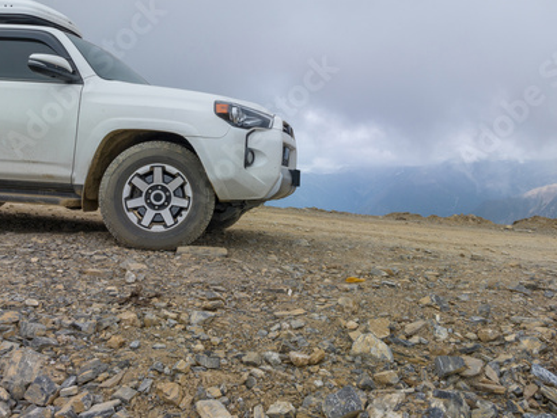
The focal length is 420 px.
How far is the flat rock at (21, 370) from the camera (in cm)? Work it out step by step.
Edges: (40, 353), (11, 397)
Physical size ≈ 22.2 cm
Apparent size = √((40 - 11)² + (397 - 353)²) = 53 px
Distance from the camera = focal length · physical size / apparent size = 420 · 22.2 / 53 = 175.9 cm
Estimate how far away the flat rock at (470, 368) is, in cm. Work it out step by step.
Edges: (460, 375), (483, 361)
Physical size ≈ 13.0 cm
Apparent size = √((483 - 460)² + (375 - 361)²) = 27 px
Distance from the camera = focal length · physical size / apparent size = 420 · 13.0 / 27 = 202.2 cm
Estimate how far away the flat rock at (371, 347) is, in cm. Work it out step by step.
Edges: (350, 349), (393, 358)
Physical size ≈ 22.0 cm
Apparent size = √((393 - 350)² + (358 - 349)²) = 44 px
Distance from the camera = focal length · physical size / apparent size = 420 · 22.0 / 44 = 210.0 cm
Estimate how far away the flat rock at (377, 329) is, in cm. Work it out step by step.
Edges: (367, 328), (390, 328)
Physical size ≈ 12.8 cm
Apparent size = 390 - 367 = 23 px
Distance from the camera = focal length · physical size / apparent size = 420 · 12.8 / 23 = 233.7 cm
